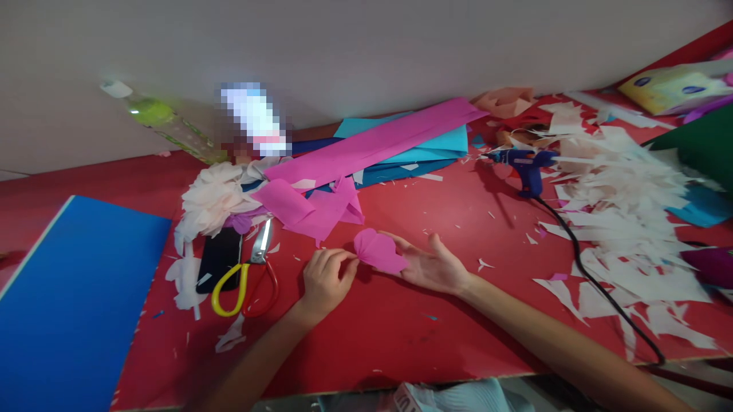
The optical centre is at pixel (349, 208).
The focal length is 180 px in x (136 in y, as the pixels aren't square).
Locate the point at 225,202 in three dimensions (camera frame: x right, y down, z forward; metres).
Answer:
(-0.250, -0.017, 0.362)

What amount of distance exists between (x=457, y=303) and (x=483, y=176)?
12.35 inches

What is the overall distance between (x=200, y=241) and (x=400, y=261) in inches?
15.40

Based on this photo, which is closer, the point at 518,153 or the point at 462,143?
the point at 518,153

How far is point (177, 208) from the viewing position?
422 mm

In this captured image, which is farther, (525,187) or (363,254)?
(525,187)

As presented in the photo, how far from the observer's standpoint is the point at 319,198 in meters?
0.374

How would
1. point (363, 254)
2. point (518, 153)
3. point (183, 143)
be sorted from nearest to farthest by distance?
1. point (363, 254)
2. point (518, 153)
3. point (183, 143)

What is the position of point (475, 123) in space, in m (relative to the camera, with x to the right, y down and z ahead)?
(0.301, -0.269, 0.428)

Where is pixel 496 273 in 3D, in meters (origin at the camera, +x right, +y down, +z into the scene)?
(0.235, 0.139, 0.287)

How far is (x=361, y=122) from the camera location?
17.40 inches

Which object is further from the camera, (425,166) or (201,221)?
(425,166)

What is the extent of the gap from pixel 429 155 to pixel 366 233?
0.893ft

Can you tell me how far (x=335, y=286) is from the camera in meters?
0.241

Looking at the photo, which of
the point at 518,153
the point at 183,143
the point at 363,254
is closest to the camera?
the point at 363,254

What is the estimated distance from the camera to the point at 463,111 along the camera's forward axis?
0.388m

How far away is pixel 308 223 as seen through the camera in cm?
35.4

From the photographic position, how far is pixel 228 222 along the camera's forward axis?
1.192 feet

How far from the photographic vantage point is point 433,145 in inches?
14.85

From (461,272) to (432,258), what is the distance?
39 mm

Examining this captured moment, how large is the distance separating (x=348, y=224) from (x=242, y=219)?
21.3 cm

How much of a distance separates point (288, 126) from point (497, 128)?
484mm

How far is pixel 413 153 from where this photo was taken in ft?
1.258
